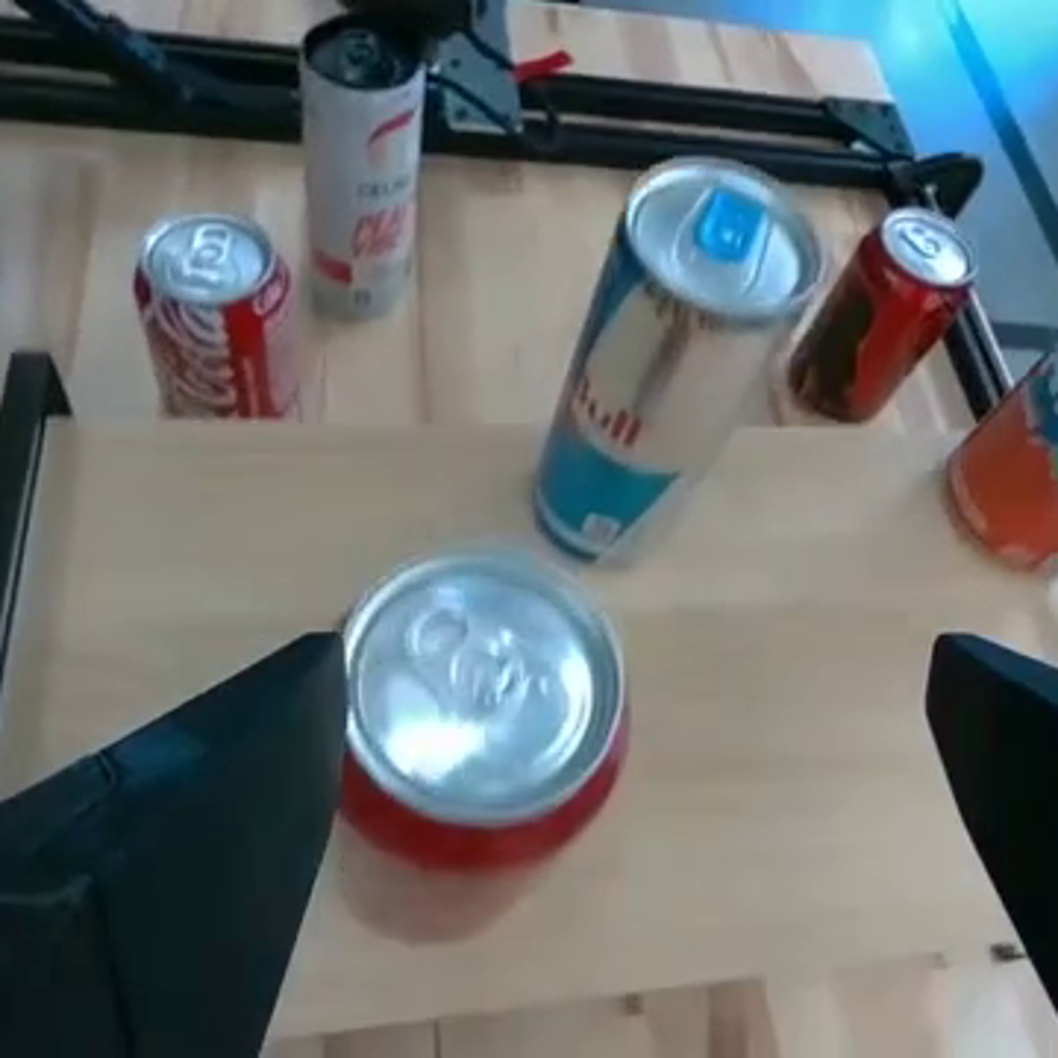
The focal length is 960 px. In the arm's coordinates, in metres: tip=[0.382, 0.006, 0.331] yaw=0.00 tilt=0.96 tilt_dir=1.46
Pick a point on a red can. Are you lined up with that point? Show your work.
Red can: at (477, 712)
Where the gripper would land if lowered vertically: (555, 866)
Offset right in the picture ≈ -0.017 m
Offset up in the picture ≈ 0.024 m
Picture right, in the arm's axes = (cos(yaw), sin(yaw)) = (cos(0.00), sin(0.00)) = (1.000, 0.000)
Picture up, in the arm's axes = (-sin(yaw), cos(yaw)) = (0.000, 1.000)
Move = offset right × picture right + offset up × picture up = -0.017 × (1.000, 0.000) + 0.024 × (0.000, 1.000) = (-0.017, 0.024) m
Goal = tip + move = (0.382, 0.006) + (-0.017, 0.024) = (0.365, 0.030) m
Length of the move = √((-0.017)² + 0.024²) = 0.029 m
Lined up (within 0.02 m)? 0.029 ≥ 0.02, so no
